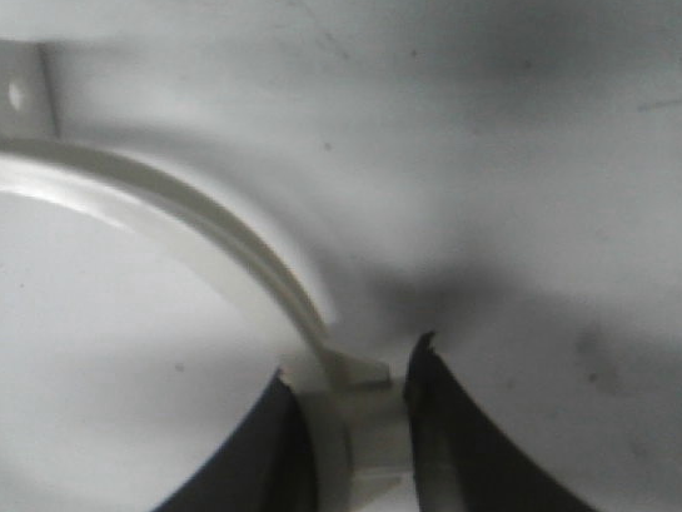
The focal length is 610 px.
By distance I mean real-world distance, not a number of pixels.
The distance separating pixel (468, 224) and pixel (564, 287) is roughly 2.4 cm.
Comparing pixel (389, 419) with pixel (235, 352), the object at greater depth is pixel (235, 352).
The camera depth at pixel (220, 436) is 14.7 cm.
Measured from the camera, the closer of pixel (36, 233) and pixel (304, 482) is pixel (304, 482).
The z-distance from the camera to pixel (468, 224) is 12.8 cm.
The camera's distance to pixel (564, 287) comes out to 13.0 cm.
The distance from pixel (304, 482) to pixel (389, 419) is 2.1 cm.
